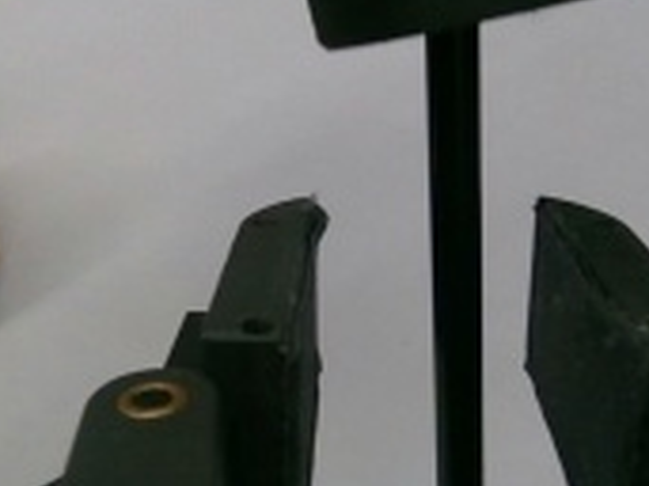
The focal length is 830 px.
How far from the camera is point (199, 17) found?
365 millimetres

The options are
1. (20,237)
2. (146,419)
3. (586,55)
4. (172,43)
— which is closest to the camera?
(146,419)

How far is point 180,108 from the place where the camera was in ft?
1.059

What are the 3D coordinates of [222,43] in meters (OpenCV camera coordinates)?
(-0.044, -0.085, 0.351)

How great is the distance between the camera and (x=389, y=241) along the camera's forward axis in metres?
0.271

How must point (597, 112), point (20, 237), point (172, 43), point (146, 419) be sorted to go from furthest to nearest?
point (172, 43)
point (597, 112)
point (20, 237)
point (146, 419)

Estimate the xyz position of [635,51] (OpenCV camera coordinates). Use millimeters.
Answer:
(127, -78, 330)

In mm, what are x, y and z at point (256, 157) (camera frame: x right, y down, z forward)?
(-25, -31, 302)

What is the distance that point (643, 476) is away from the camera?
0.258 feet

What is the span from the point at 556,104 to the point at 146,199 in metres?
0.157

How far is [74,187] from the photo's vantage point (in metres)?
0.297

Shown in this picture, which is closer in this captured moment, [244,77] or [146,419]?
[146,419]

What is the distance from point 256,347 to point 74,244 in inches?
8.43

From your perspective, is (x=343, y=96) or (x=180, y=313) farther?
(x=343, y=96)

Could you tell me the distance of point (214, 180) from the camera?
295 millimetres

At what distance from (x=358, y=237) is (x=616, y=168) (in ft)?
0.313

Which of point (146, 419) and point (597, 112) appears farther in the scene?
point (597, 112)

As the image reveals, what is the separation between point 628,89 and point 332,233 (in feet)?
0.440

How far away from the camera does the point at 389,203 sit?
11.11 inches

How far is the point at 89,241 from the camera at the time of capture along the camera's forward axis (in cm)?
27.9

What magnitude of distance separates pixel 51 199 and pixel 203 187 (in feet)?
0.177

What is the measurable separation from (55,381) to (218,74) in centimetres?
14.8

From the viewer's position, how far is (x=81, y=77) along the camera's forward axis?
13.38 inches
